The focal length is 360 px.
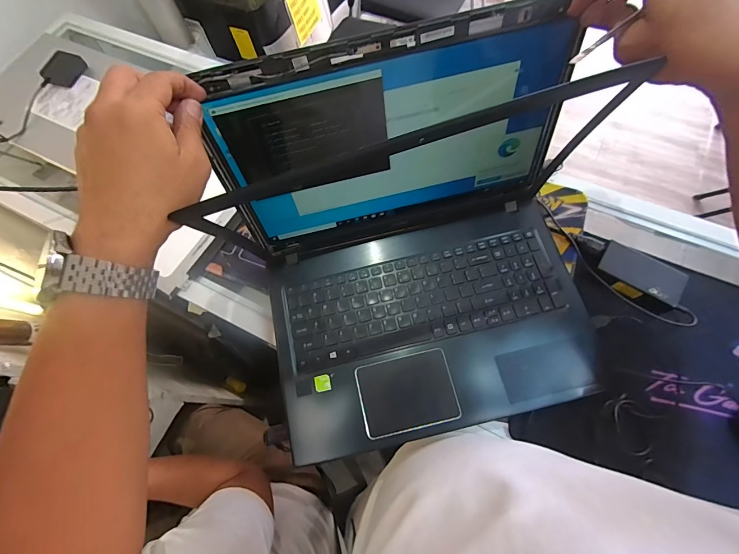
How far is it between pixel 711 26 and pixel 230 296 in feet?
1.755

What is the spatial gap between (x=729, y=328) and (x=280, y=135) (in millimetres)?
585

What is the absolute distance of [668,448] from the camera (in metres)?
0.405

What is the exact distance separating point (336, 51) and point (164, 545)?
0.668 metres

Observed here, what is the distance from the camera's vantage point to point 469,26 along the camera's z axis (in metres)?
0.313

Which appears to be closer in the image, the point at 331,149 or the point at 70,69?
the point at 331,149

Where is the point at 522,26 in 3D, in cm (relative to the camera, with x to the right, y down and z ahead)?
(13.9, -22.8, 32.3)

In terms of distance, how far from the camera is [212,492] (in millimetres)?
658

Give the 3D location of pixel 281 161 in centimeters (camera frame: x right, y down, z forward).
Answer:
(-9.3, -12.2, 37.7)

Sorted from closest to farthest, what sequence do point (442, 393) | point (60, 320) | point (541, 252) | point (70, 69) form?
1. point (60, 320)
2. point (442, 393)
3. point (541, 252)
4. point (70, 69)

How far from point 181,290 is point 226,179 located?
0.202m

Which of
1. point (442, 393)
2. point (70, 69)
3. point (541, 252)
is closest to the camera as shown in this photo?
point (442, 393)

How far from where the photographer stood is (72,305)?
0.218 meters

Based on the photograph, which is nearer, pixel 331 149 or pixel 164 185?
pixel 164 185

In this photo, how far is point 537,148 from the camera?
0.440m

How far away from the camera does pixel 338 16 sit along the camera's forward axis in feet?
5.292

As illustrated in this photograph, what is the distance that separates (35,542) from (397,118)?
1.326 ft

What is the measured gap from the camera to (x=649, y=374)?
43.7cm

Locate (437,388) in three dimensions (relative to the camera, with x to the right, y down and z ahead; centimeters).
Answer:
(7.9, 12.9, 42.8)

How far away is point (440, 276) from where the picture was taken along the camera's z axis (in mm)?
471

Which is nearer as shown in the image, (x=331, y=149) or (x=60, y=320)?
(x=60, y=320)

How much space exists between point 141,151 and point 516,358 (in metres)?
0.420

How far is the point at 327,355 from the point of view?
44.1 centimetres
